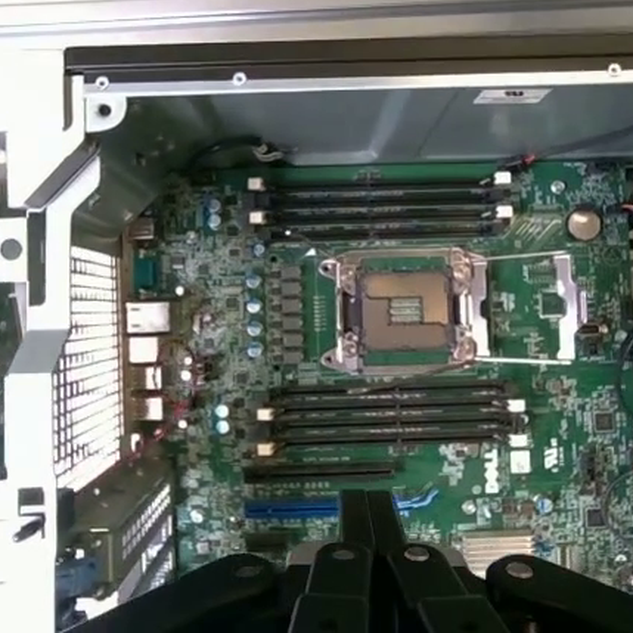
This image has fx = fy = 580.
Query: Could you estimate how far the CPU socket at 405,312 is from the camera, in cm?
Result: Roughly 35.7 cm from the viewpoint.
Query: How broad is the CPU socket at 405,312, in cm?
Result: I'd estimate 8.7 cm.
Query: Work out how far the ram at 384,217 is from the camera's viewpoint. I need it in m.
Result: That's 0.359 m.
